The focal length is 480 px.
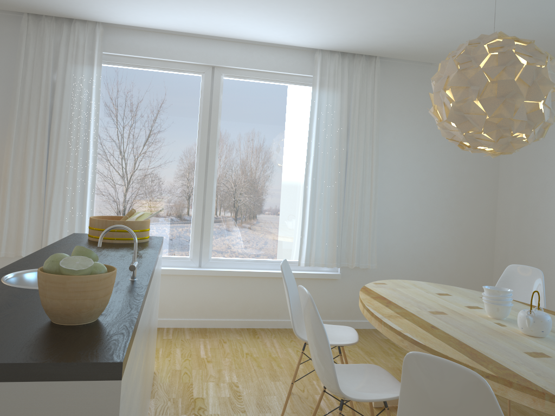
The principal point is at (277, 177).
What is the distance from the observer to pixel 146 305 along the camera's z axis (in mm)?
1797

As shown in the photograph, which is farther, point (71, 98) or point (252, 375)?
point (71, 98)

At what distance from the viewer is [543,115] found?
2287 mm

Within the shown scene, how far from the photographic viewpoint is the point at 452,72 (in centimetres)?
239

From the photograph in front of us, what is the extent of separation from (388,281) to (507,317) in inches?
37.2

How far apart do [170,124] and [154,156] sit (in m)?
0.34

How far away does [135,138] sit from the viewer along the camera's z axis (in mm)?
4450

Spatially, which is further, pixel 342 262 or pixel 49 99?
pixel 342 262

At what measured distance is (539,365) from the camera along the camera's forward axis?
1871 millimetres

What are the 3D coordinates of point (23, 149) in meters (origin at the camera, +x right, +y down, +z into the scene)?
(-2.19, -0.24, 4.12)

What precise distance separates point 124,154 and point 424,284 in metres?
2.83

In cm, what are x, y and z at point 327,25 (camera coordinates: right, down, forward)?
(41, -125, 393)

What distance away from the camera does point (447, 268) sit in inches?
195

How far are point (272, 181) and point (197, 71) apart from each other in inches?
50.1

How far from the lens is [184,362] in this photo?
3593mm

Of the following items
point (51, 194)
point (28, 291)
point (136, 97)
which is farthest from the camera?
point (136, 97)

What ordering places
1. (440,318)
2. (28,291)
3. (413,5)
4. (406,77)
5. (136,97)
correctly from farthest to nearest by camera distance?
(406,77) > (136,97) > (413,5) > (440,318) > (28,291)

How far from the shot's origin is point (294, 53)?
466cm

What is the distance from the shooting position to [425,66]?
493cm

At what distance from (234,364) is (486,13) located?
3.18 meters

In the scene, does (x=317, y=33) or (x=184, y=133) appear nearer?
(x=317, y=33)

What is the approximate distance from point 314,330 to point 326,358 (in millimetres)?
130

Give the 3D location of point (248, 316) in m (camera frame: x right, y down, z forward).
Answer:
(-0.28, 1.32, 4.55)
